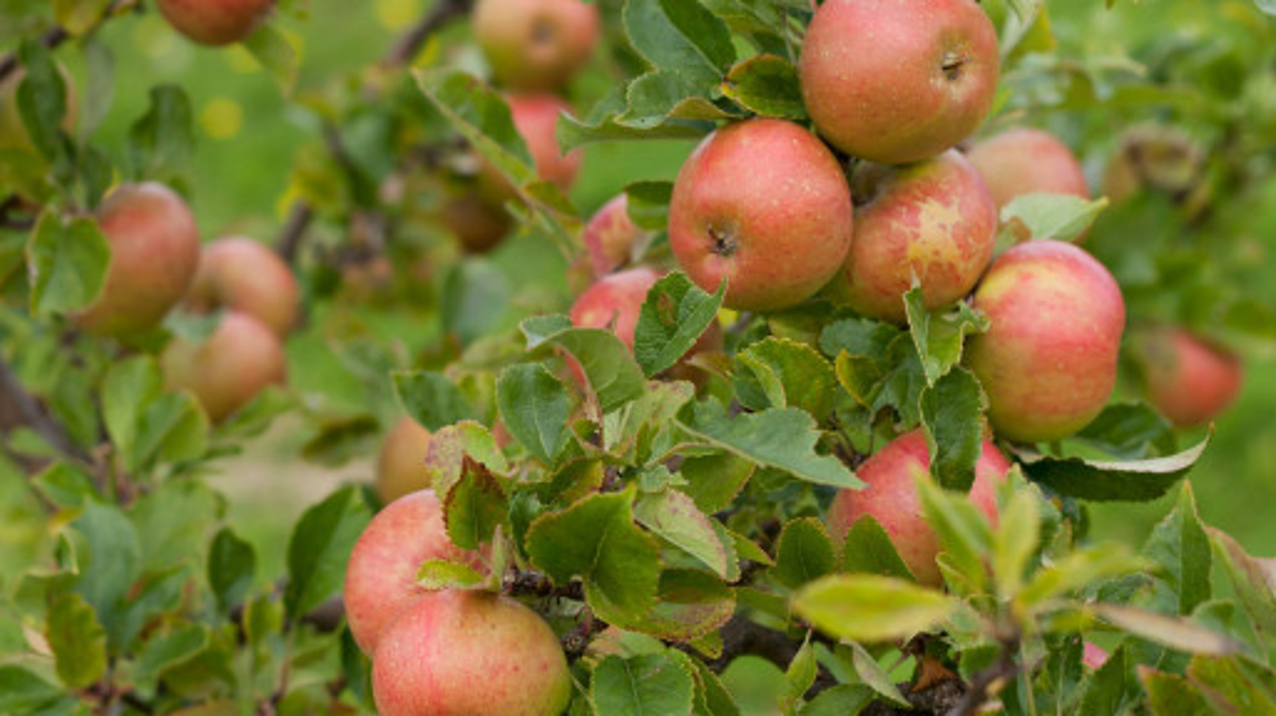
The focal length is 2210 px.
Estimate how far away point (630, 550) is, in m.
0.698
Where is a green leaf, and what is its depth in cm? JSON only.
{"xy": [1110, 476], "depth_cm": 79.4}
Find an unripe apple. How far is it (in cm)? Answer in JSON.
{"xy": [1045, 341], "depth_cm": 78.4}
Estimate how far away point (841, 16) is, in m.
0.760
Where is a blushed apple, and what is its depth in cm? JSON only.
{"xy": [762, 215], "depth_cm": 75.5}
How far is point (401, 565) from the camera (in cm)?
75.5
